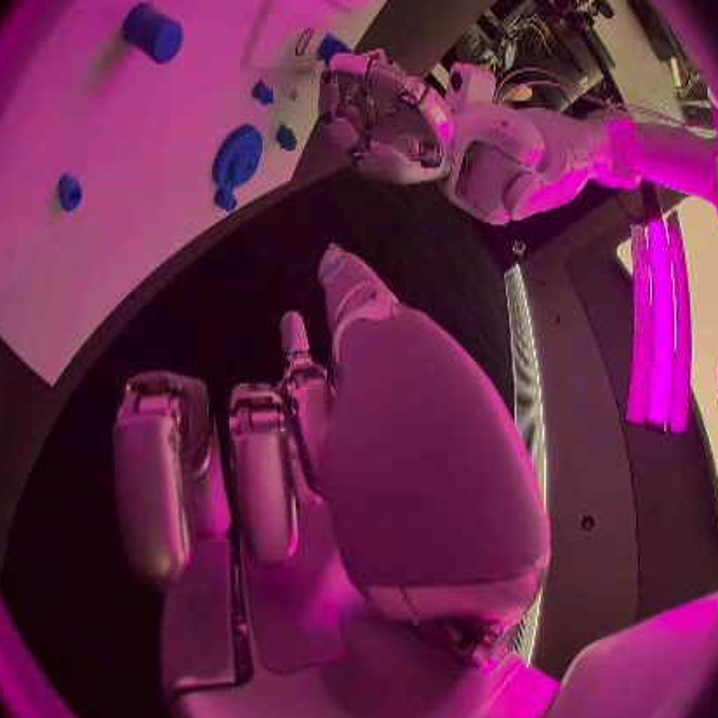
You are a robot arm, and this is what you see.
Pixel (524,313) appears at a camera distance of 1.8 meters.
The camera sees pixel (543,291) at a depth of 1.8 meters.
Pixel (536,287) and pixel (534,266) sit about 0.3 meters from each other.
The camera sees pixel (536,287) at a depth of 1.9 meters.
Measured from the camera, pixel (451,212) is 1.9 meters away.
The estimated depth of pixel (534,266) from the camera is 2.1 meters.
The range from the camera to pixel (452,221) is 1.9 meters.
